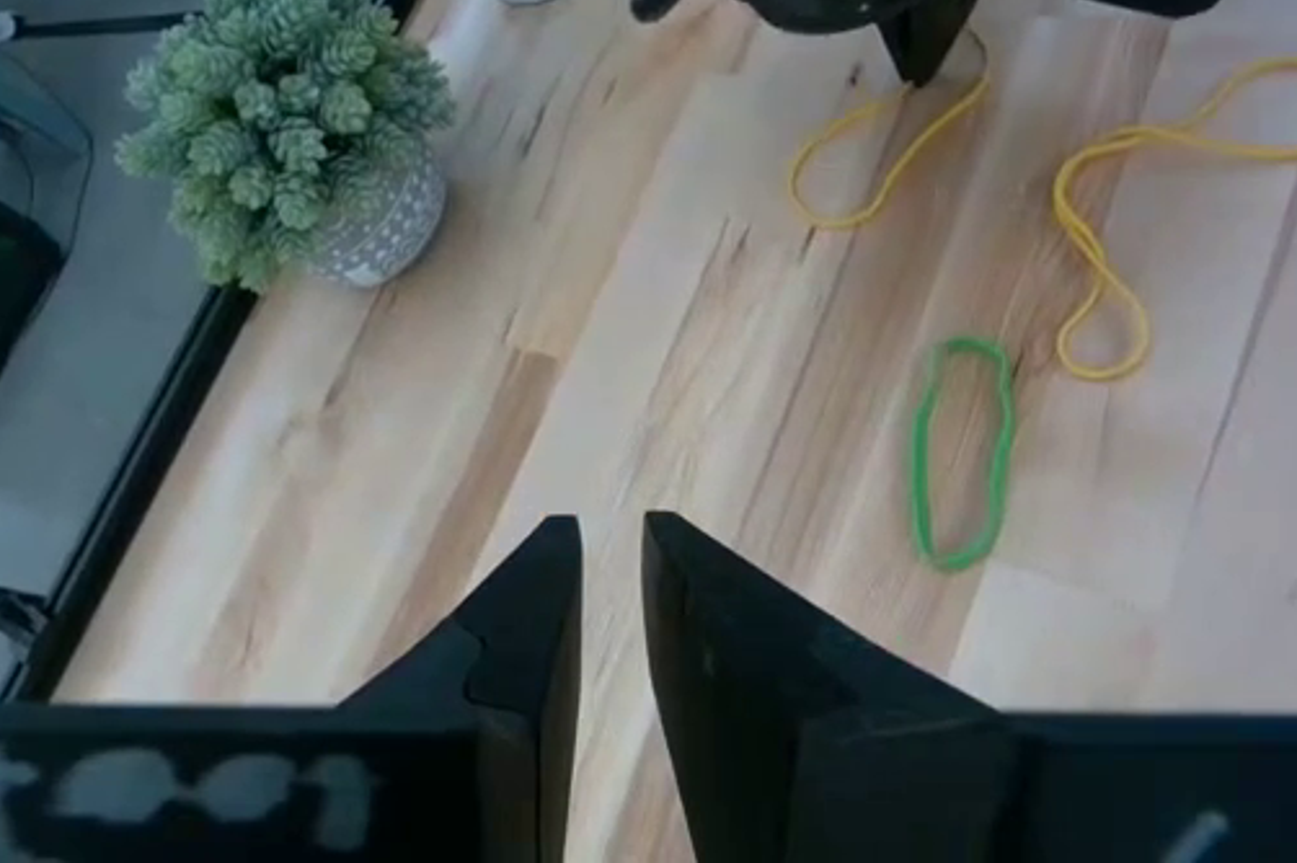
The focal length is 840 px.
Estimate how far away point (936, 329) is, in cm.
28.6
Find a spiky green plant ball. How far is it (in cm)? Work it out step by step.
Location: (285, 89)
Edge pixels: (174, 183), (391, 17)
Size in pixels = √((391 - 174)² + (183 - 17)²) = 273 px
Actual size ≈ 11.7 cm
Depth = focal length · actual size / size in pixels = 840 · 11.7 / 273 = 36.0 cm
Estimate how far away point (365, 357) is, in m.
0.428
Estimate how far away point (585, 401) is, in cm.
34.9
